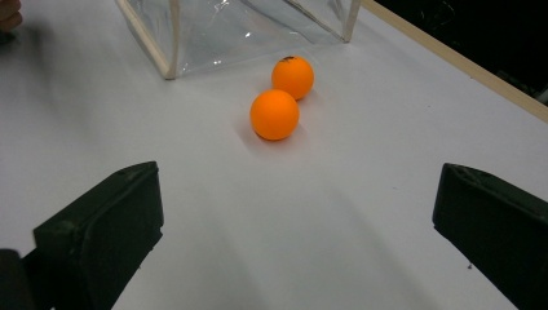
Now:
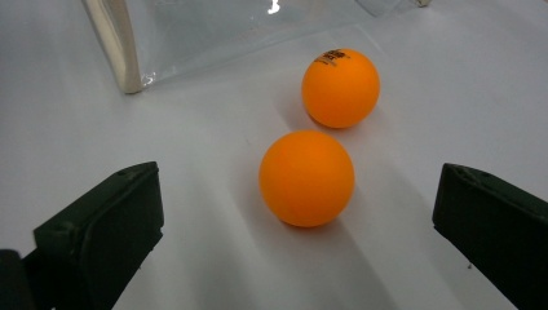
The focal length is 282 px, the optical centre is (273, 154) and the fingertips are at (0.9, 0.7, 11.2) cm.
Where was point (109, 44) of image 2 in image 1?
[152, 52]
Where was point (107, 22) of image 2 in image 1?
[150, 39]
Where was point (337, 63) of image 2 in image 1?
[290, 62]
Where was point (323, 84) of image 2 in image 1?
[283, 72]
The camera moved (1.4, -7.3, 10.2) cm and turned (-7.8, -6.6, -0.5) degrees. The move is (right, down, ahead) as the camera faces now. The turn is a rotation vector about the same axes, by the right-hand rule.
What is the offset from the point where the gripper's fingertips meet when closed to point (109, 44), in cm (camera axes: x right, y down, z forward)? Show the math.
In image 1: (152, 52)
Lens distortion: small
Without the rotation = (152, 52) rotated by (7.8, 6.6, 0.5) degrees = (184, 11)
Disparity in x = 184 - 109 = 75 px
Pixels from centre = 184 - 273 = -89 px
Depth = (focal length × move right - pixels from centre × move ahead) / disparity = (282 × 1.4 - (-89) × 10.2) / 75 = (394.8 - (-907.8)) / 75 = 1302.6 / 75 = 17.4 cm
Right of the camera = (x - centre x) × depth / focal length = (109 - 273) × 17.4 / 282 = -10.1 cm
Down from the camera = (y - centre y) × depth / focal length = (44 - 154) × 17.4 / 282 = -6.8 cm
Offset = (right, down, depth) - fingertips = (-10.1, -6.8, 17.4) - (0.9, 0.7, 11.2) = (-11.0, -7.5, 6.2) cm
Is that point where the fingertips would close? no
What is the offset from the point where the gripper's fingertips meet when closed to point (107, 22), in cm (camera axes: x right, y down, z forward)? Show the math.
In image 1: (150, 39)
Lens distortion: small
Without the rotation = (150, 39) rotated by (7.8, 6.6, 0.5) degrees = (181, -3)
Disparity in x = 181 - 107 = 74 px
Pixels from centre = 181 - 273 = -92 px
Depth = (focal length × move right - pixels from centre × move ahead) / disparity = (282 × 1.4 - (-92) × 10.2) / 74 = (394.8 - (-938.4)) / 74 = 1333.2 / 74 = 18.0 cm
Right of the camera = (x - centre x) × depth / focal length = (107 - 273) × 18.0 / 282 = -10.6 cm
Down from the camera = (y - centre y) × depth / focal length = (22 - 154) × 18.0 / 282 = -8.4 cm
Offset = (right, down, depth) - fingertips = (-10.6, -8.4, 18.0) - (0.9, 0.7, 11.2) = (-11.5, -9.1, 6.8) cm
Is that point where the fingertips would close? no
